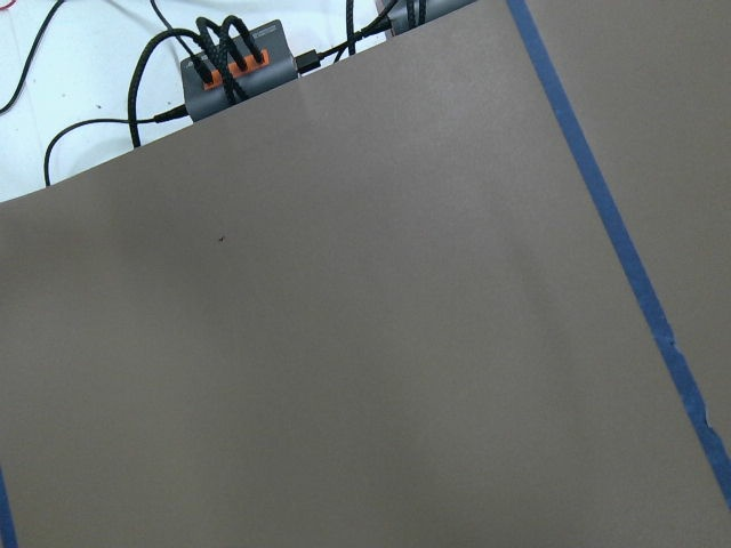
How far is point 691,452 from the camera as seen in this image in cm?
26.8

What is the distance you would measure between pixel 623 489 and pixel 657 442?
0.098ft

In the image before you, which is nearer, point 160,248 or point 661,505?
point 661,505

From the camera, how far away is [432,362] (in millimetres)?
295

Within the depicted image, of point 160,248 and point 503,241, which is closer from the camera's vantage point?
point 503,241

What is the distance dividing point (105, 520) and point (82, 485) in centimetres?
2.5

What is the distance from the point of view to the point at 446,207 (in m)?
0.31

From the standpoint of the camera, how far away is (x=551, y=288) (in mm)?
290

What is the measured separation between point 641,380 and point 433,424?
11.1 centimetres

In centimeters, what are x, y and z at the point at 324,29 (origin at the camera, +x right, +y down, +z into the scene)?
(-3.5, -20.3, 44.0)

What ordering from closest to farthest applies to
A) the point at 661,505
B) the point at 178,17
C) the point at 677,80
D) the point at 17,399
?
the point at 661,505
the point at 677,80
the point at 17,399
the point at 178,17

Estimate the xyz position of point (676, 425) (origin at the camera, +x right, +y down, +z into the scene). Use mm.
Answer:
(159, 79, 271)

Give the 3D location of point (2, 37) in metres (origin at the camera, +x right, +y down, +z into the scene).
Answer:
(-0.351, -0.227, 0.505)

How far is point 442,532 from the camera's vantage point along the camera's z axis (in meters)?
0.28

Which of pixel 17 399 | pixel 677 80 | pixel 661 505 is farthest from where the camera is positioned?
pixel 17 399

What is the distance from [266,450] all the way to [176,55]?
35.5 centimetres

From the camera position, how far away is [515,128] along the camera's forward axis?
306mm

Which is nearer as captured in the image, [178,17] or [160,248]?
[160,248]

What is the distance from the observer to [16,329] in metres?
0.34

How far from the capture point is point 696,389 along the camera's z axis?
0.27 meters

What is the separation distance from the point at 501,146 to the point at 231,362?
8.00 inches

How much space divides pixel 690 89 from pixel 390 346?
8.68 inches

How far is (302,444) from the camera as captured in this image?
299 millimetres
